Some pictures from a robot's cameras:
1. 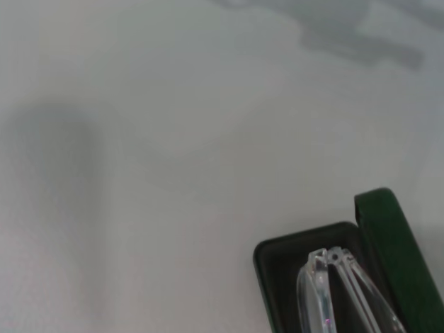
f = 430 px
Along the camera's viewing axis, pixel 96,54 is 31.9 centimetres out.
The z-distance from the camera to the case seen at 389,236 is 18.9 centimetres.
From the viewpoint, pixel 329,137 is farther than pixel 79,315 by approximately 4.1 centimetres.
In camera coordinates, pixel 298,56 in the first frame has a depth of 31.7 centimetres.
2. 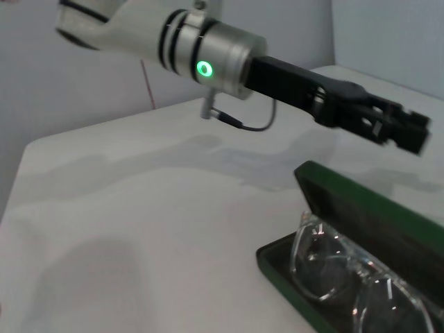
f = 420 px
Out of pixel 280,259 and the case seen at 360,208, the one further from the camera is pixel 280,259.
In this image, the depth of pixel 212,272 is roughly 34.8 centimetres.
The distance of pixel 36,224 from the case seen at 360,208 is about 34.5 centimetres.
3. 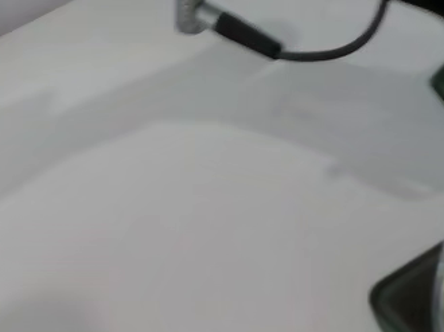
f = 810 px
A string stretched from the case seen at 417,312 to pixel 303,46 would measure 22.0 centimetres.
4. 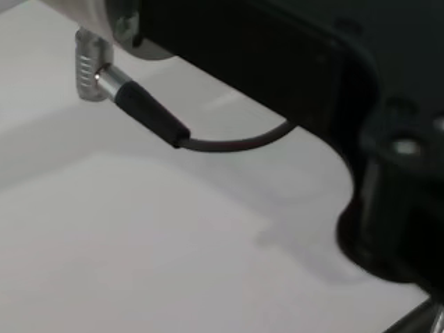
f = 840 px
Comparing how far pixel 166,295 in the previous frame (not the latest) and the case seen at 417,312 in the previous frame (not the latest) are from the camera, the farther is pixel 166,295 in the previous frame (not the latest).
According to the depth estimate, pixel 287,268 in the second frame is 31.7 centimetres from the camera.
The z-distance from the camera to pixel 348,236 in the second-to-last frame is 31.9 centimetres.
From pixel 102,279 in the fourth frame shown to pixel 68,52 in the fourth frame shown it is 21.7 centimetres.
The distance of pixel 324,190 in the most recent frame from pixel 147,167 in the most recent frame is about 9.5 centimetres.
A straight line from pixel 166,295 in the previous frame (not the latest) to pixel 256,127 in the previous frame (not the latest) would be 10.7 centimetres long.
